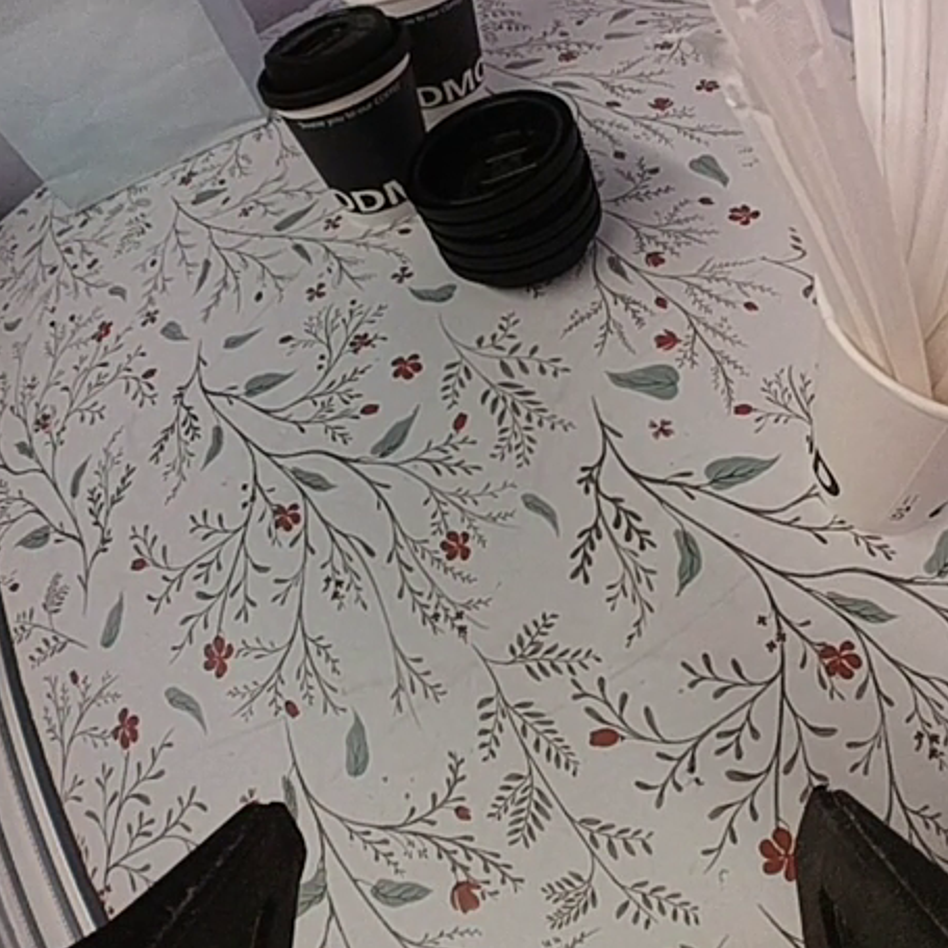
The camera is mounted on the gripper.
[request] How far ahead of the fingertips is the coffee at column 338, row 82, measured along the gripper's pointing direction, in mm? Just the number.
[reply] 305
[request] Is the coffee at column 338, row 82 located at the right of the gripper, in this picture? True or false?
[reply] False
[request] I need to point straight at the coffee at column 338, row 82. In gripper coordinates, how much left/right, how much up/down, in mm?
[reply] left by 99, up by 135
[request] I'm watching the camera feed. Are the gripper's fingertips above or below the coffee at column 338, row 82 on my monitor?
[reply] Below
